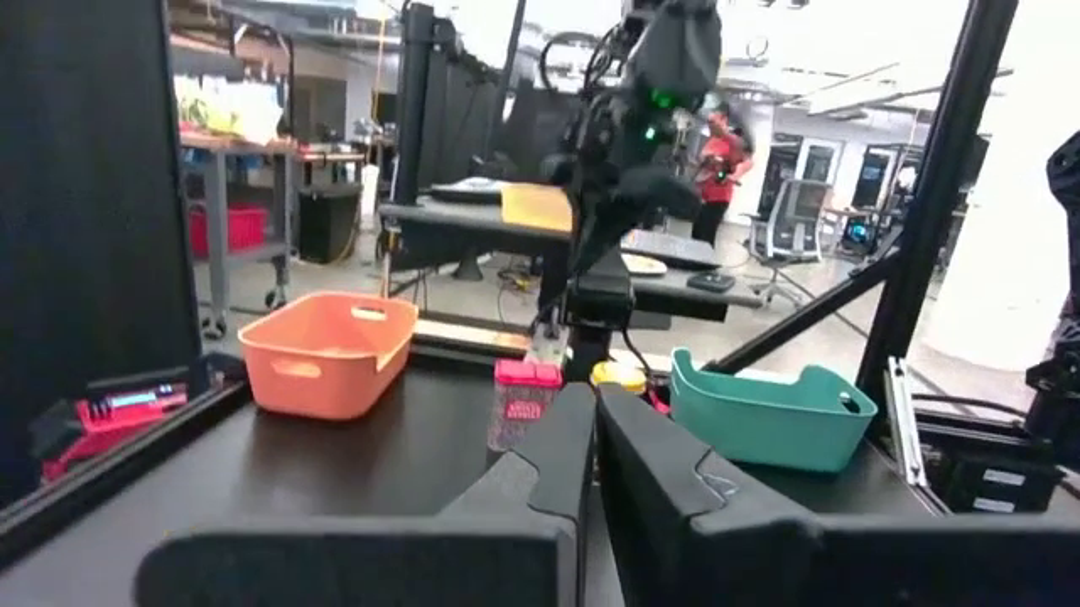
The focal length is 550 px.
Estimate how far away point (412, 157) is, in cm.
112.2
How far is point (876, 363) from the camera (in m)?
0.67
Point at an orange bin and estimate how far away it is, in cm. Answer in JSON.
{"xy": [334, 322], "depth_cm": 71.7}
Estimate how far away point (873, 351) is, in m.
0.67
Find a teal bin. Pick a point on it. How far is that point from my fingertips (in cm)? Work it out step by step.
Where the fingertips would meet: at (595, 404), depth ≈ 11.0 cm
Teal bin: at (778, 424), depth ≈ 54.9 cm
Ahead = object depth − fingertip depth = 54.9 − 11.0 = 43.9 cm
Right of the fingertips ≈ 22.6 cm
Down from the fingertips ≈ 9.7 cm
Distance = √(ahead² + right² + down²) = √(43.9² + 22.6² + 9.7²) = 50.3 cm
